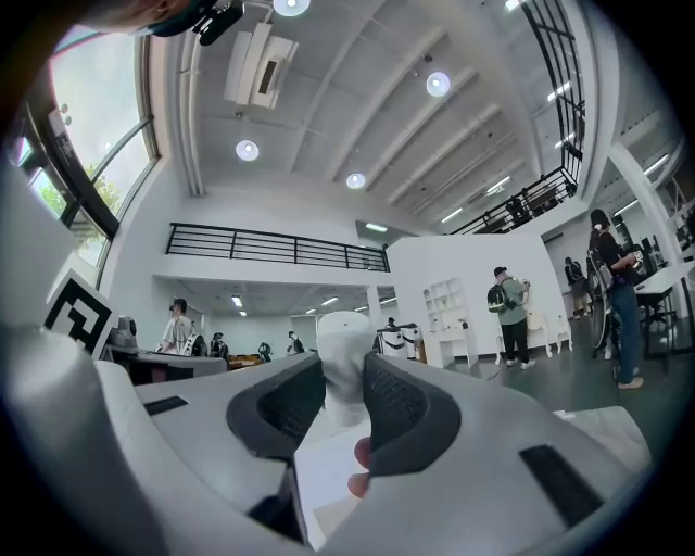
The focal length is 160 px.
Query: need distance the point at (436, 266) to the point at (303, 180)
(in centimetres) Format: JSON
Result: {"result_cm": 455.7}
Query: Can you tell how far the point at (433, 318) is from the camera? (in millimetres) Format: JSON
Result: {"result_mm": 3552}
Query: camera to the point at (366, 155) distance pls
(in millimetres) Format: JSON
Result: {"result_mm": 4425}
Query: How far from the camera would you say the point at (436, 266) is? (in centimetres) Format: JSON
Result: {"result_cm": 365.8}
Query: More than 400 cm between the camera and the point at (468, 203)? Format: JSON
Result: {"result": true}
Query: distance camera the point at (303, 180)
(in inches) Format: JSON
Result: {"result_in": 182.3}
